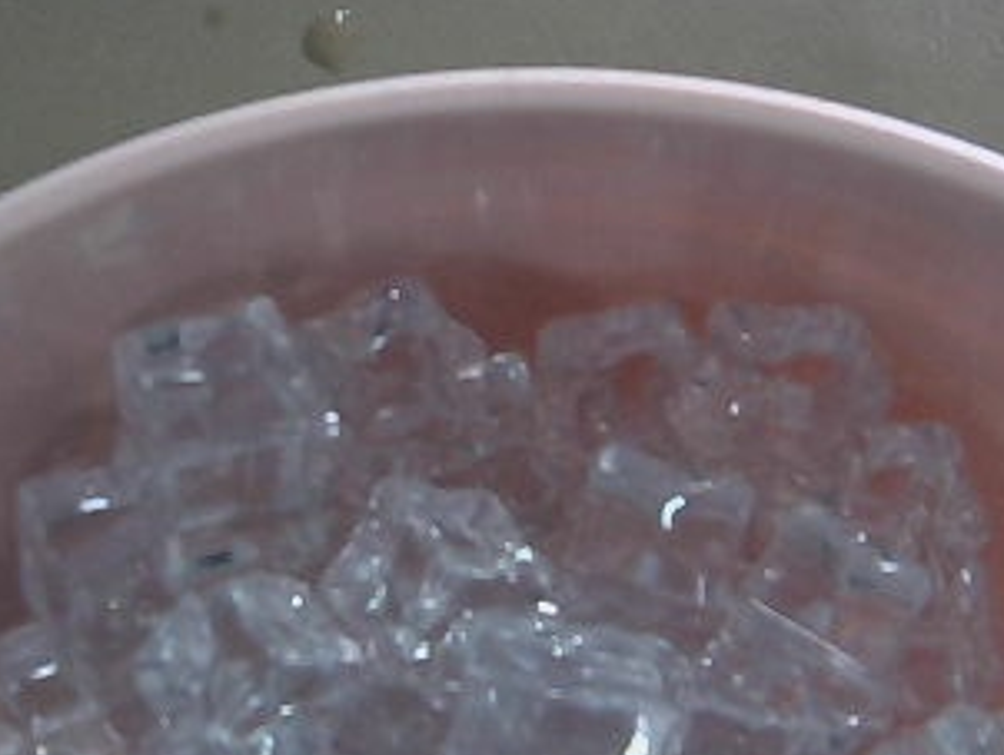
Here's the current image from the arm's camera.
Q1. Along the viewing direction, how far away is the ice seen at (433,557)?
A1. 18.5 centimeters.

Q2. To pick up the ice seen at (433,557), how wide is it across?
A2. 2.4 centimeters.

